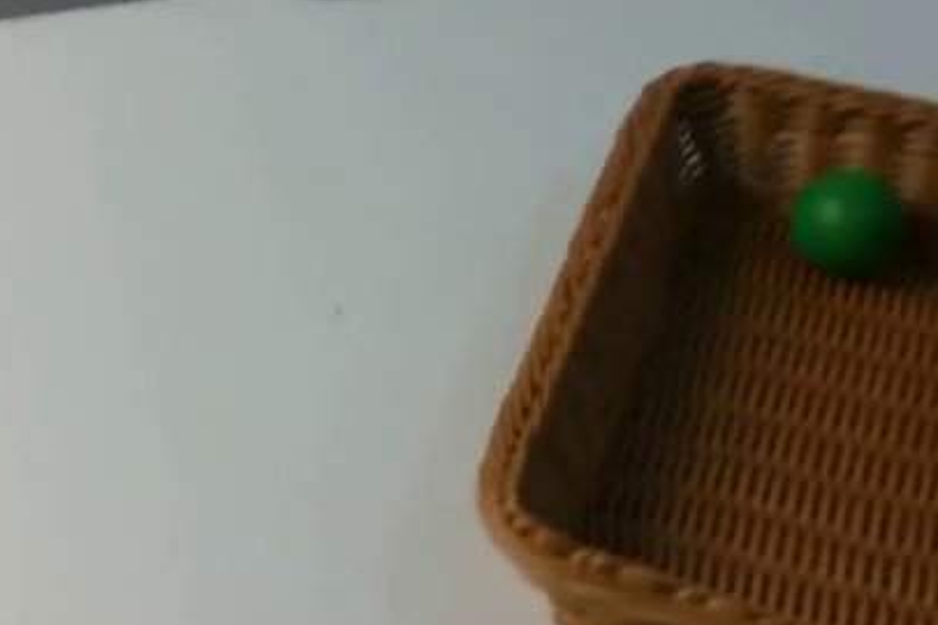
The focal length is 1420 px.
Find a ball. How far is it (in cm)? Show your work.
Pixel: (848, 223)
Edges: (810, 183), (894, 267)
Apparent size = sqrt((894 - 810)**2 + (267 - 183)**2) = 119 px
True size ~ 4.8 cm
Distance = focal length * true size / apparent size = 1420 * 4.8 / 119 = 57.3 cm
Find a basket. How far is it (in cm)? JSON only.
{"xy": [689, 612], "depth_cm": 43.3}
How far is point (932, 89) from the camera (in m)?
0.69
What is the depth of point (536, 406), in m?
0.49
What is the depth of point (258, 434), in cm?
55.8
